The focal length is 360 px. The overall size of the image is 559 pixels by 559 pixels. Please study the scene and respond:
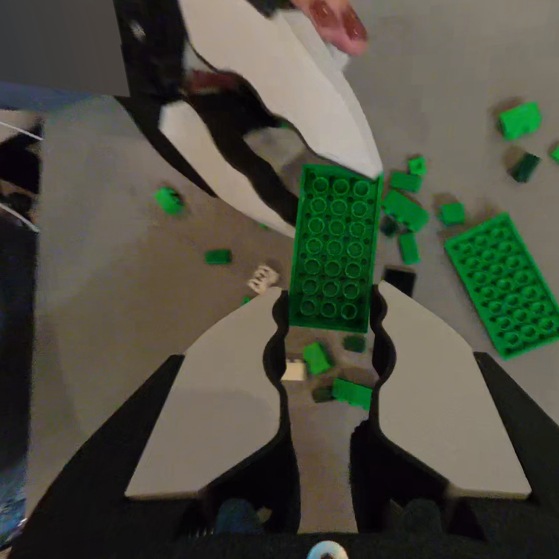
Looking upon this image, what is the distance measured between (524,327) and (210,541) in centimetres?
16.0

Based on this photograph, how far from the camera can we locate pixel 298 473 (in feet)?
0.625

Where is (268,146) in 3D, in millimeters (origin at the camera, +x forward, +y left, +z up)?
(240, 3, 81)

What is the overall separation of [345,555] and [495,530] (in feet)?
0.082

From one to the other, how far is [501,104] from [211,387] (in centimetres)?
20.1

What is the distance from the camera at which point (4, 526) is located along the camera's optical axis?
41.4cm

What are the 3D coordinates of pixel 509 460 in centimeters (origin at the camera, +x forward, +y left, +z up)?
(5.8, -4.3, -3.4)

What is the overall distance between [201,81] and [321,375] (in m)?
0.159

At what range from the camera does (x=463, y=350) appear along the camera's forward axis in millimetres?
86

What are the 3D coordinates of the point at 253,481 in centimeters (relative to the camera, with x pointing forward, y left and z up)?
(6.6, 0.5, -3.9)

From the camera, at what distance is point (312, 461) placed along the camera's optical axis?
0.620ft

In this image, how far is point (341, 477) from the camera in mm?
180

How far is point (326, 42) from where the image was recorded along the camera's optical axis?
0.482ft

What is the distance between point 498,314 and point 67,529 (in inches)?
6.78

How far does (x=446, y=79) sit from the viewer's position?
0.199 m

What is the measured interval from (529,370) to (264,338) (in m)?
0.135

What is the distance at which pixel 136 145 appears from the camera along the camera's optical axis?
0.297 metres

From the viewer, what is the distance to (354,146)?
127 millimetres
